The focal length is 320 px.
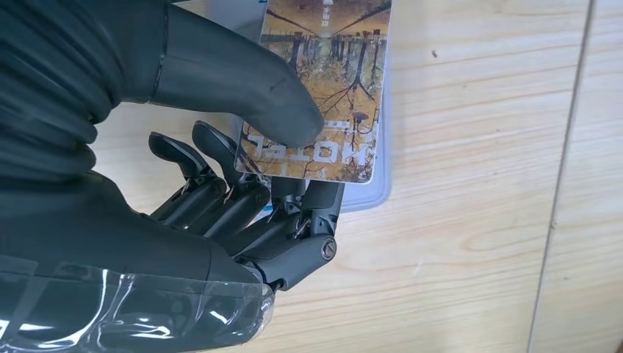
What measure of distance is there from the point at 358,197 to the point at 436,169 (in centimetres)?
5.8

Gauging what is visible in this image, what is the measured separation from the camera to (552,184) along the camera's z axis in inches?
9.30

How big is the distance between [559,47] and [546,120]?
0.155 feet

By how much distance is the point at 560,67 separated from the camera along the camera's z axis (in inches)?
8.10

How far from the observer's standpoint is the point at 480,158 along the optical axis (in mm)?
221

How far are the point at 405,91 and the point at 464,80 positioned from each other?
39mm

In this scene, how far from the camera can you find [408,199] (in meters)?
0.226

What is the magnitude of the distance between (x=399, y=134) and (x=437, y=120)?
27 millimetres

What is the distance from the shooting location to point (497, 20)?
0.627 feet

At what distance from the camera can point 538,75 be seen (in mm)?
206

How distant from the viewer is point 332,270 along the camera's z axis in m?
0.239

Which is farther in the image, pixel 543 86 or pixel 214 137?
pixel 543 86

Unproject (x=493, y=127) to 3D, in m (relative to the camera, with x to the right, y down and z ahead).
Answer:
(0.125, -0.036, 0.215)

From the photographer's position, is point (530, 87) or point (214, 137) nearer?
point (214, 137)

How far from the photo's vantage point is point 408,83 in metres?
0.198

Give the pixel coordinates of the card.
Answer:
[324, 96]

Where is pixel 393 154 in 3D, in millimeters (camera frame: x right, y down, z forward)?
(56, -17, 213)

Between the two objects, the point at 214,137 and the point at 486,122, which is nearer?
the point at 214,137
